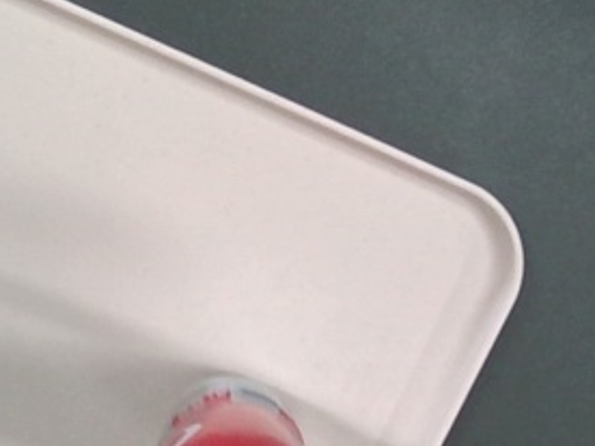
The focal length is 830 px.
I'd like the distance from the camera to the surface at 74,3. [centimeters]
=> ~29.3 centimeters
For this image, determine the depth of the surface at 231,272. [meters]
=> ~0.309 meters
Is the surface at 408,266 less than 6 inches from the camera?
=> No
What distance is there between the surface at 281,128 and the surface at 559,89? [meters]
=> ~0.103 meters
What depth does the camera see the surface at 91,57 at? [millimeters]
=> ~295 millimeters
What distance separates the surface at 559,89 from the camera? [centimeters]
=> ~31.2 centimeters
